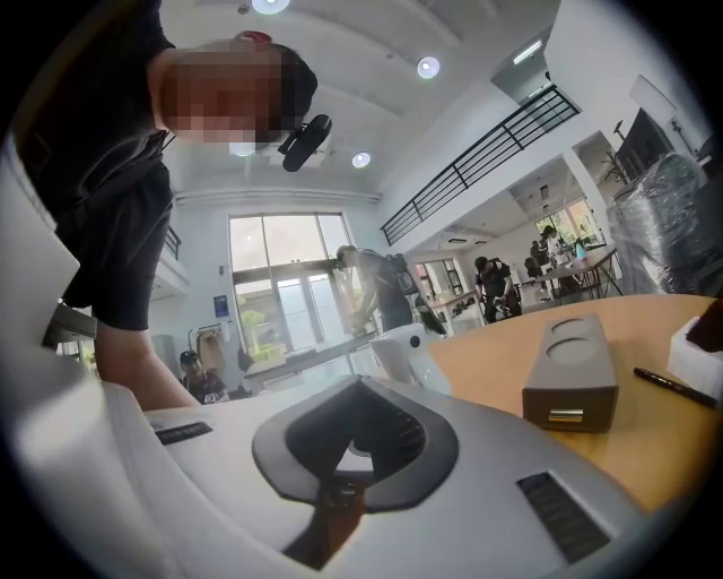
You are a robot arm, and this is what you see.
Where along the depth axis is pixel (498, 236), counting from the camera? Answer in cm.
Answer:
About 752.0 cm.
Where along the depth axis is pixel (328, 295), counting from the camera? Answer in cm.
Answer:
About 581.1 cm.
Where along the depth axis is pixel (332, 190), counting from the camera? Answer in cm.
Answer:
About 602.3 cm.
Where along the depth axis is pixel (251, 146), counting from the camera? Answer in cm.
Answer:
About 326.6 cm.
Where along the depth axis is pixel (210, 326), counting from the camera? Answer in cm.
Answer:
About 346.3 cm.
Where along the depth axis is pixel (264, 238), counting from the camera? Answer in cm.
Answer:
About 515.3 cm.
